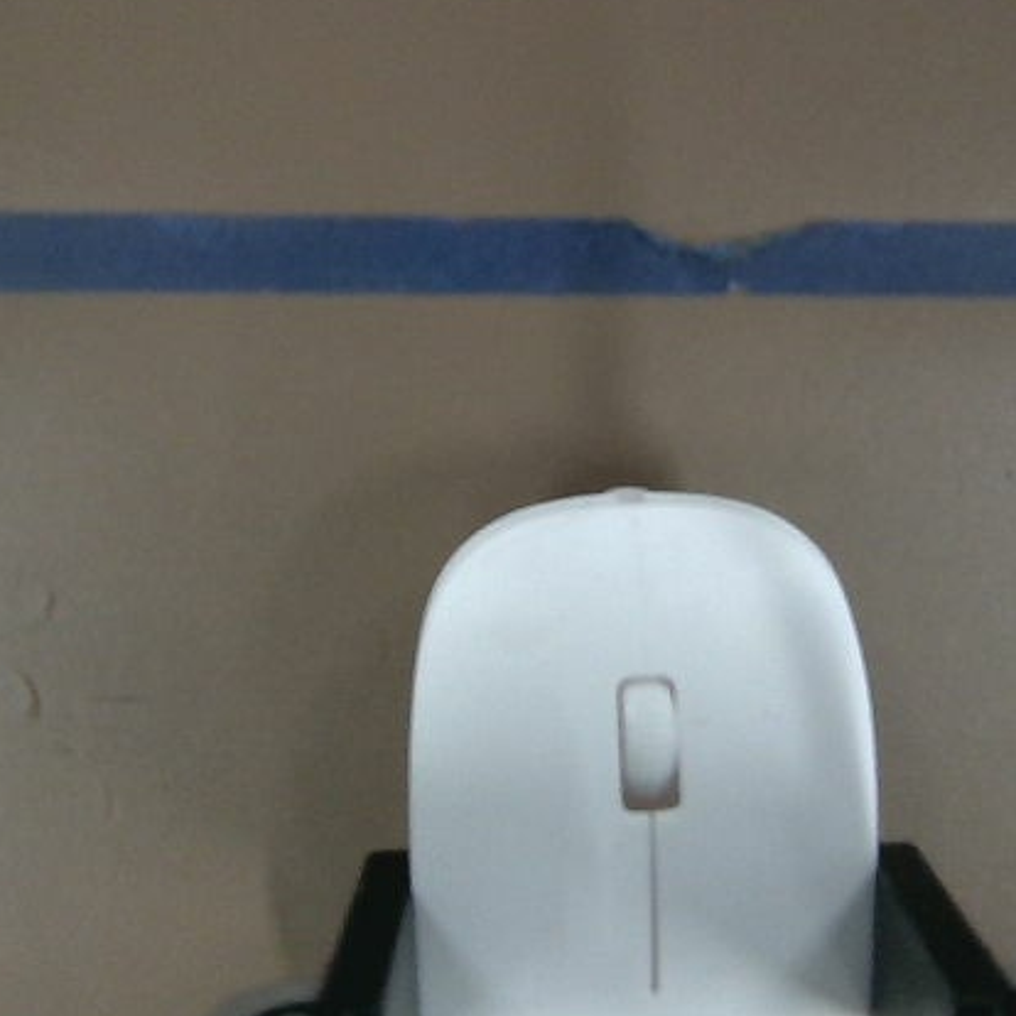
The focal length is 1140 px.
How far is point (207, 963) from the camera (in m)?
0.170
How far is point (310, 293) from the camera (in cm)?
14.9
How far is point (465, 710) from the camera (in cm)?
14.4
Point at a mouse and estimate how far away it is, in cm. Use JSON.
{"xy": [644, 752], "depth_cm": 14.6}
